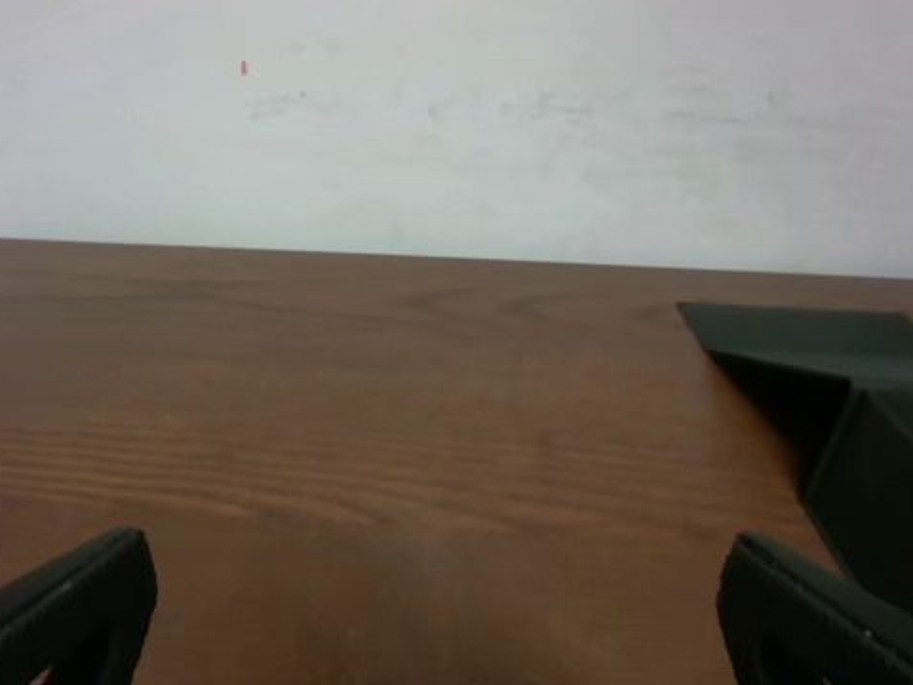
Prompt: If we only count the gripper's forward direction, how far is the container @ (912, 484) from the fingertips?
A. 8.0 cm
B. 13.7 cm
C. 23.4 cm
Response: B. 13.7 cm

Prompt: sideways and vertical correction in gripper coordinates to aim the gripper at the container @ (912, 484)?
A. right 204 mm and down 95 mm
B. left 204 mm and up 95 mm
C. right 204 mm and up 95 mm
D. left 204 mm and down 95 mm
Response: A. right 204 mm and down 95 mm

